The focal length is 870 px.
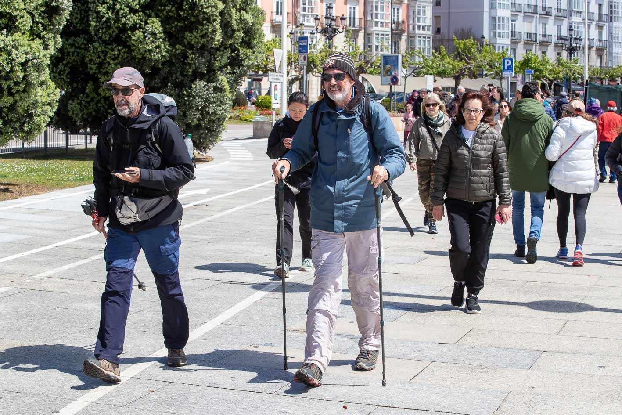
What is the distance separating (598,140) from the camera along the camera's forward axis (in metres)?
18.0

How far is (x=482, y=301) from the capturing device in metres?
7.54

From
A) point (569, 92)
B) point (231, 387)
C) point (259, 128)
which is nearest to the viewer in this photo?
point (231, 387)

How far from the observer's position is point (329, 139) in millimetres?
5328

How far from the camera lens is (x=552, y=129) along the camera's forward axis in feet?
30.6

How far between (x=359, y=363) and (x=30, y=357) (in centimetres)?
219

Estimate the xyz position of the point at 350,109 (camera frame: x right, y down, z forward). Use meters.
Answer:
(0.24, -0.60, 5.28)

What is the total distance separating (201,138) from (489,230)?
16.0 metres

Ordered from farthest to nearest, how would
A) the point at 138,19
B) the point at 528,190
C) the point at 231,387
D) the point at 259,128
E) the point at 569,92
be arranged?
1. the point at 569,92
2. the point at 259,128
3. the point at 138,19
4. the point at 528,190
5. the point at 231,387

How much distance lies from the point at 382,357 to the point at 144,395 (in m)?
1.41

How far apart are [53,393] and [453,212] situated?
11.6 ft

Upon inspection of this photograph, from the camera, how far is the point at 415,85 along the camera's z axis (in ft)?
213

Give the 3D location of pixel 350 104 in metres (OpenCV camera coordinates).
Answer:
(0.24, -0.63, 5.29)

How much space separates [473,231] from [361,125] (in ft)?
7.17

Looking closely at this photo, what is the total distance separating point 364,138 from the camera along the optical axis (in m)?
5.32

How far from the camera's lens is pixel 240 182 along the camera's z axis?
58.5ft

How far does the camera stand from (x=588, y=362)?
5.60 m

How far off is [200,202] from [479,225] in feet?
26.8

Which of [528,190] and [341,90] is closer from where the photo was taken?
[341,90]

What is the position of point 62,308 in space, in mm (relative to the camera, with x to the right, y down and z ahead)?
(-2059, 835, 7180)

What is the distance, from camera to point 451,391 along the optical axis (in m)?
5.00

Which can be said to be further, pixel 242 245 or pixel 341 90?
pixel 242 245
